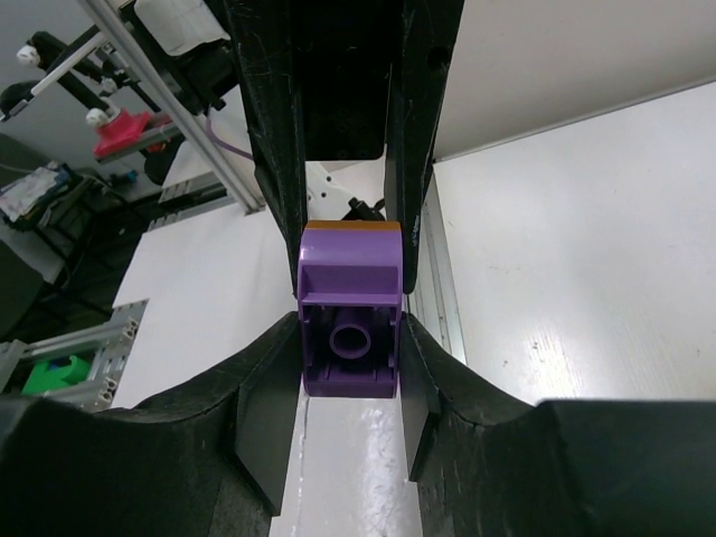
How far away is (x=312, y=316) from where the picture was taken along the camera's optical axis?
5.49 inches

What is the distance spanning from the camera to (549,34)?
2.251ft

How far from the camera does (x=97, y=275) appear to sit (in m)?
2.497

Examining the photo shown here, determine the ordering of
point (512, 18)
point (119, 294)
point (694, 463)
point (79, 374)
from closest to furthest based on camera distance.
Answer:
point (694, 463) < point (512, 18) < point (79, 374) < point (119, 294)

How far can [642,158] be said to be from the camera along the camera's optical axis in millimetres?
636

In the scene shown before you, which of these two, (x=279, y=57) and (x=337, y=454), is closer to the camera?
(x=279, y=57)

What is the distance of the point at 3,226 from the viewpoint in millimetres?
2228

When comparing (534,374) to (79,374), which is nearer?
(534,374)

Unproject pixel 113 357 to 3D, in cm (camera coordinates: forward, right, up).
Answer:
(77.4, -45.2, -16.4)

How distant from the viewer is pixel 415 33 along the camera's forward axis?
14.6 centimetres

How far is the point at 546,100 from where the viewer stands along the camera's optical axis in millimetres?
769

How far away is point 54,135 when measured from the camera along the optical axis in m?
2.266

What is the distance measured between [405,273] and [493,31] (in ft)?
2.181

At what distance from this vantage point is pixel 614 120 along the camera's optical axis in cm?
70.5

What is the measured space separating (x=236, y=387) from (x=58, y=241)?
2950 millimetres

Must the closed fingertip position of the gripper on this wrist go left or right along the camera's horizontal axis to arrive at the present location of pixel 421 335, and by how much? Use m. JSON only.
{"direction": "right", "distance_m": 0.020}

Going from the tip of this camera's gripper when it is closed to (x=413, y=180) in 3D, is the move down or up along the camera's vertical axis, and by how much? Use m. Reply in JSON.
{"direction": "up", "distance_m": 0.049}

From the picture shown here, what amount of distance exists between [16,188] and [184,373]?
2.154 meters

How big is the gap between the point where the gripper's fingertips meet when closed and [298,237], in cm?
3.6

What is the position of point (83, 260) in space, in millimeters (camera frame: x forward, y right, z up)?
(2656, -1738, 32)

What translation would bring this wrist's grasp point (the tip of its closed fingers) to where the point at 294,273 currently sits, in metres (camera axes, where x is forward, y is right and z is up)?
(0.014, -0.021, 0.016)

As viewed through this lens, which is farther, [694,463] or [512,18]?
[512,18]

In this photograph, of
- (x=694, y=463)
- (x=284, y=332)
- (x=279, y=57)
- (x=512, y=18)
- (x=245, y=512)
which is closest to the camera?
(x=694, y=463)

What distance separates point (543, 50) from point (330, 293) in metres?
0.732

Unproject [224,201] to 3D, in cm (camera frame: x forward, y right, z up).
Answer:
(96.6, -31.6, 14.0)

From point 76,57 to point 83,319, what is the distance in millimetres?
1898

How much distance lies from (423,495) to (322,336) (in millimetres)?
71
